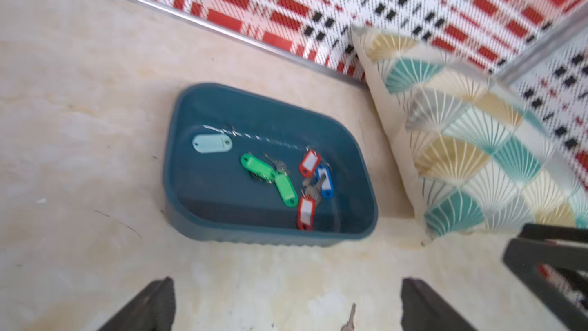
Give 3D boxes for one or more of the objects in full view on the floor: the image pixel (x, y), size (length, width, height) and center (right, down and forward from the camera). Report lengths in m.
- dark blue plastic bin: [209, 197]; [0.246, 0.168, 0.066]; [-0.024, 0.006, 0.334] m

